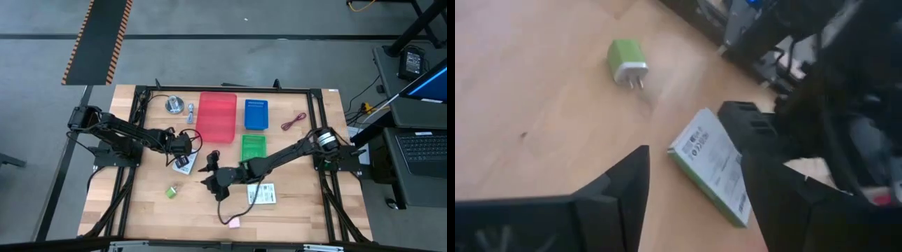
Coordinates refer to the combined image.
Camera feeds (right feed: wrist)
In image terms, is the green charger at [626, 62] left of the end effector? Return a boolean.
True
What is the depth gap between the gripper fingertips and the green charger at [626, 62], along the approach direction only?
0.141m.
